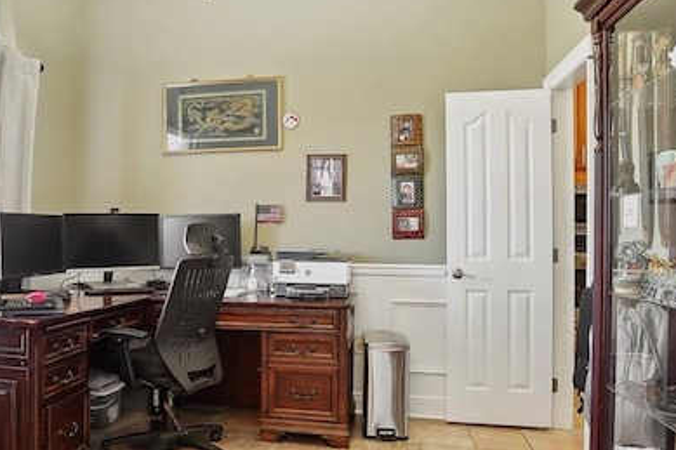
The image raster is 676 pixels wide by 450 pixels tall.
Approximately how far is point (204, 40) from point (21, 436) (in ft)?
9.13

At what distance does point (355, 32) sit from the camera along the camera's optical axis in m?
3.67

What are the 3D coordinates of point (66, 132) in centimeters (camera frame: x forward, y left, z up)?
(361, 193, 65)

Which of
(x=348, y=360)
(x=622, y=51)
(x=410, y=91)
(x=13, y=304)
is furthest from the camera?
(x=410, y=91)

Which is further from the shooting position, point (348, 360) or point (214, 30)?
point (214, 30)

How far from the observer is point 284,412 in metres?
2.97

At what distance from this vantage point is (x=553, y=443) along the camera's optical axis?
3.14 m

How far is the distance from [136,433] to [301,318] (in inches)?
44.7

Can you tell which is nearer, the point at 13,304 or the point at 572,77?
the point at 13,304

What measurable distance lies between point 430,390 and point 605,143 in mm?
2149

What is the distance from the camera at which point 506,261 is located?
3.38 meters

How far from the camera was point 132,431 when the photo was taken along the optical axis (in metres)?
3.06

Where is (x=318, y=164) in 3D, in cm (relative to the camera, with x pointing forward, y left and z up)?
(361, 14, 40)

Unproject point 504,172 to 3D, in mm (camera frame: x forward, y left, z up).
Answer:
(3392, -980, 306)

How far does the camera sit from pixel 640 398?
5.52ft

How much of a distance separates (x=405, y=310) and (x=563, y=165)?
1290mm

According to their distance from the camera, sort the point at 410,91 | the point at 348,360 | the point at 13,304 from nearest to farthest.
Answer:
the point at 13,304, the point at 348,360, the point at 410,91

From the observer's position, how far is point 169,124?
3707 mm

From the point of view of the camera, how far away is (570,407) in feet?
11.1

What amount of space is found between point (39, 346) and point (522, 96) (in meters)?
2.95

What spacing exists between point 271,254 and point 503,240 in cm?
145

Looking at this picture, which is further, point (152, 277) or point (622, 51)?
point (152, 277)

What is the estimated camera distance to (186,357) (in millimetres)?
2570
